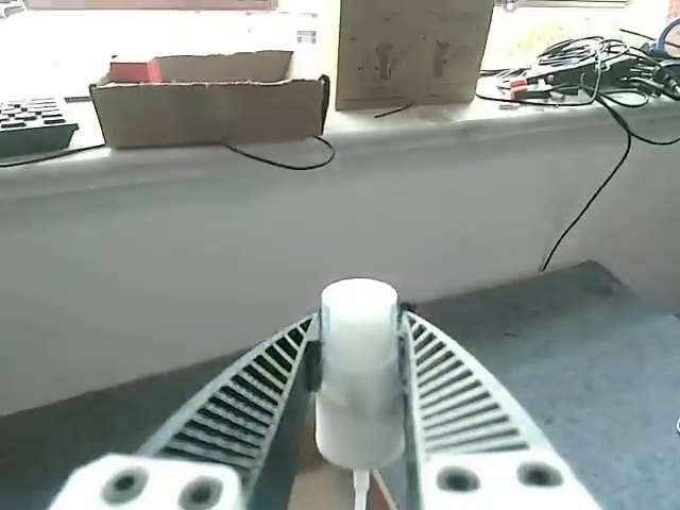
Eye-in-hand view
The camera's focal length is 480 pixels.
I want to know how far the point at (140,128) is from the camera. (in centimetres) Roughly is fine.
approx. 39 centimetres
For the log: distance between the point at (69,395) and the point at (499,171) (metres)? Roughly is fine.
approx. 0.55 metres
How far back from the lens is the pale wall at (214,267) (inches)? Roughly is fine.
approx. 20 inches
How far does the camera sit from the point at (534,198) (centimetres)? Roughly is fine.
approx. 65 centimetres
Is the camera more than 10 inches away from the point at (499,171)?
yes
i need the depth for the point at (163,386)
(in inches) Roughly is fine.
approx. 22 inches
